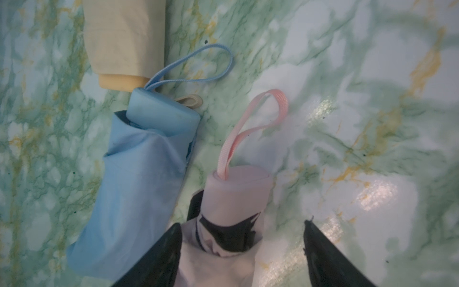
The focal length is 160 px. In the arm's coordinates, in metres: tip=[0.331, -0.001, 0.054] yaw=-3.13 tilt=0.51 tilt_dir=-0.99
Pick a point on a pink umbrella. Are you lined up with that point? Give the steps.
Pink umbrella: at (237, 196)
Where the gripper would land: (239, 231)
Offset right in the picture: about 0.001 m
Offset up in the picture: about 0.023 m
Picture right, in the arm's axes = (cos(yaw), sin(yaw)) = (cos(-3.13), sin(-3.13)) = (-1.000, -0.012)
Picture up, in the arm's axes = (-sin(yaw), cos(yaw)) = (0.012, -1.000)
Move = offset right * picture right + offset up * picture up = 0.001 * (-1.000, -0.012) + 0.023 * (0.012, -1.000) = (-0.001, -0.023) m
New position = tip + move = (0.331, -0.001) + (-0.001, -0.023) = (0.330, -0.024) m
Distance to move = sqrt((-0.001)^2 + (-0.023)^2) = 0.023 m
Lined up (within 0.02 m)? 0.023 >= 0.02, so no
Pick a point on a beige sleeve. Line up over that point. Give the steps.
Beige sleeve: at (124, 36)
Where the gripper would land: (239, 231)
Offset right in the picture: about -0.094 m
Offset up in the picture: about 0.123 m
Picture right, in the arm's axes = (cos(yaw), sin(yaw)) = (cos(-3.13), sin(-3.13)) = (-1.000, -0.012)
Picture up, in the arm's axes = (-sin(yaw), cos(yaw)) = (0.012, -1.000)
Move = offset right * picture right + offset up * picture up = -0.094 * (-1.000, -0.012) + 0.123 * (0.012, -1.000) = (0.095, -0.122) m
New position = tip + move = (0.331, -0.001) + (0.095, -0.122) = (0.426, -0.123) m
Distance to move = sqrt(0.095^2 + (-0.122)^2) = 0.155 m
Lined up already (within 0.02 m)? 0.155 >= 0.02, so no
